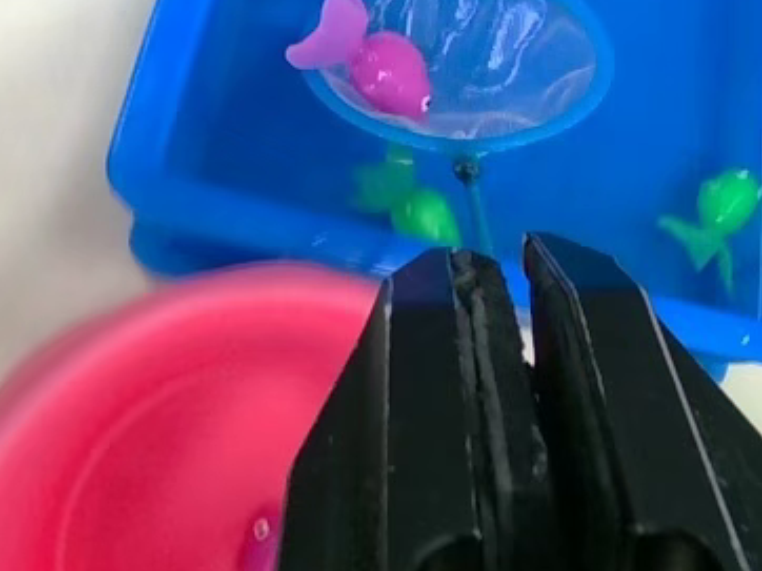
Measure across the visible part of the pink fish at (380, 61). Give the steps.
True size ≈ 3.6 cm
Endpoints: (319, 22), (431, 94)
Size in pixels = √((431 - 319)² + (94 - 22)²) = 133 px
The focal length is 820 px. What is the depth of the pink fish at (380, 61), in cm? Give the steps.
Depth = focal length · true size / size in pixels = 820 · 3.6 / 133 = 22.2 cm
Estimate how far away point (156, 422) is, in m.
0.186
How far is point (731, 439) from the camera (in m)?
0.064
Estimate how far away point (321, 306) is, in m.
0.170
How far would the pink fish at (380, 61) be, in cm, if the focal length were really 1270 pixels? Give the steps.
Depth = focal length · true size / size in pixels = 1270 · 3.6 / 133 = 34.4 cm
